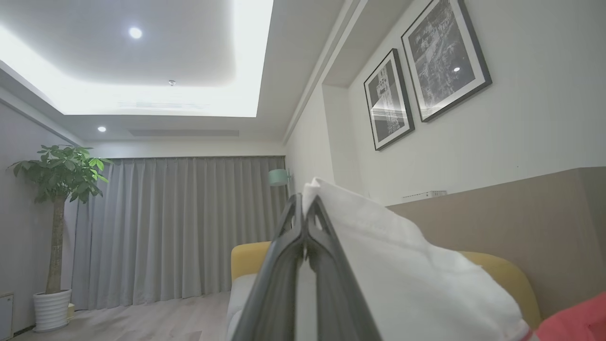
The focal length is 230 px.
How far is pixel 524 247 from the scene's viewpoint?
2.270ft

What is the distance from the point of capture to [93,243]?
10.283ft

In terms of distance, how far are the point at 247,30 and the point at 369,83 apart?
3.736 ft

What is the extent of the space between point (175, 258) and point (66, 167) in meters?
1.737

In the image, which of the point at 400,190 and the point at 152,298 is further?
the point at 152,298

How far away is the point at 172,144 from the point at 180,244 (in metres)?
1.565

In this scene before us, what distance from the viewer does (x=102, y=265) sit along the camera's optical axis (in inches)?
121.75

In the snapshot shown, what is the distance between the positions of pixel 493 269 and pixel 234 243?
11.418ft

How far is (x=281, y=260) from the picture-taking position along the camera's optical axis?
69 mm

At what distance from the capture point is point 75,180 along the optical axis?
2.544 meters

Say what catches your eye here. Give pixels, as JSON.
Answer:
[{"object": "garment", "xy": [402, 275]}]

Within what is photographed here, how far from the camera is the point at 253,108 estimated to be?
10.271 ft

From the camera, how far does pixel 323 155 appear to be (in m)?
2.334

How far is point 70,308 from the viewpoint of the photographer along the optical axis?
8.271 ft

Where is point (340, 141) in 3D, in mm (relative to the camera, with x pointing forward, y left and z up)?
(2195, -351, 376)

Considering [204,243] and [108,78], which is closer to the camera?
[108,78]

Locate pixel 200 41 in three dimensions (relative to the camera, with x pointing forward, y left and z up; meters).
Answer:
(2.059, 0.933, 1.265)

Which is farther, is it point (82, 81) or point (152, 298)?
point (152, 298)
